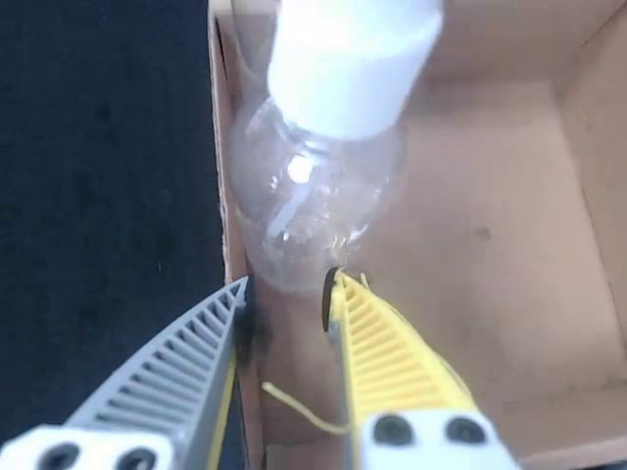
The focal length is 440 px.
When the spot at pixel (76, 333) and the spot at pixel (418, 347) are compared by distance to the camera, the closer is the spot at pixel (418, 347).
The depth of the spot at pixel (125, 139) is 0.192 m.
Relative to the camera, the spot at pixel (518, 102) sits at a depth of 0.211 m.
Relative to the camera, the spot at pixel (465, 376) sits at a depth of 0.177 m.
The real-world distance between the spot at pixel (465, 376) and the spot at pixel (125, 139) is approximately 0.171 m.
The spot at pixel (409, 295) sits 0.185 m from the camera.
